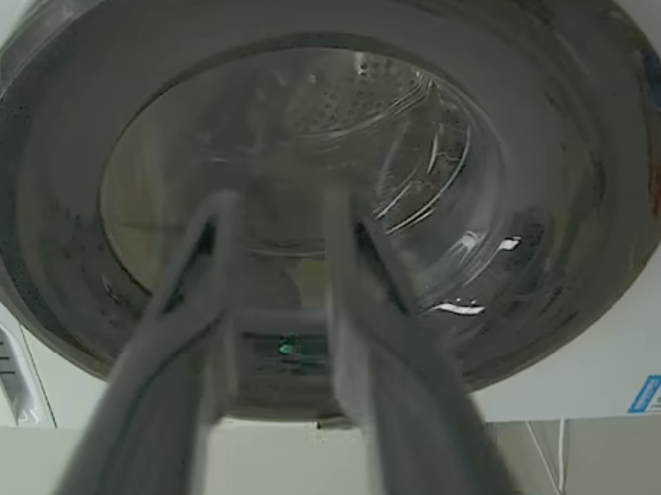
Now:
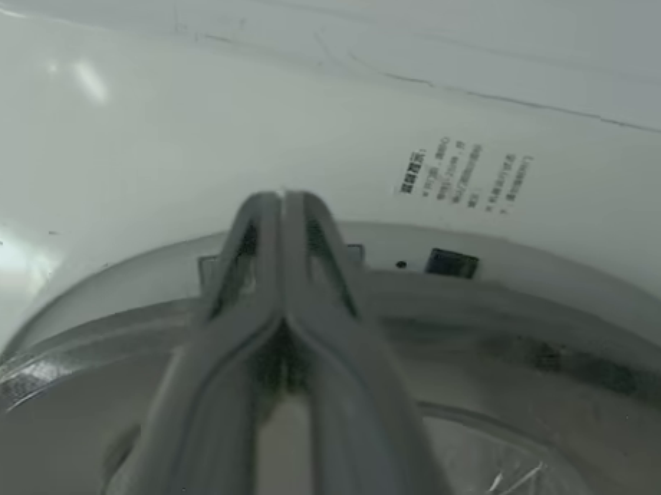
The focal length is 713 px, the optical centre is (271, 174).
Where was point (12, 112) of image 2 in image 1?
out of view
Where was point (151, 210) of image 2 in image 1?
out of view
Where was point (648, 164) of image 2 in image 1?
out of view
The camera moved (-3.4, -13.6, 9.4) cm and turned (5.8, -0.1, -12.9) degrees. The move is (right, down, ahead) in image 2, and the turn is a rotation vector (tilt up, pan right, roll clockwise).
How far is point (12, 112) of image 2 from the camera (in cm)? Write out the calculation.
In image 1: out of view, so can't triangulate
Estimated depth ≈ 29.7 cm
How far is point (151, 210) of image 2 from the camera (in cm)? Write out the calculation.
In image 1: out of view, so can't triangulate
Estimated depth ≈ 31.4 cm
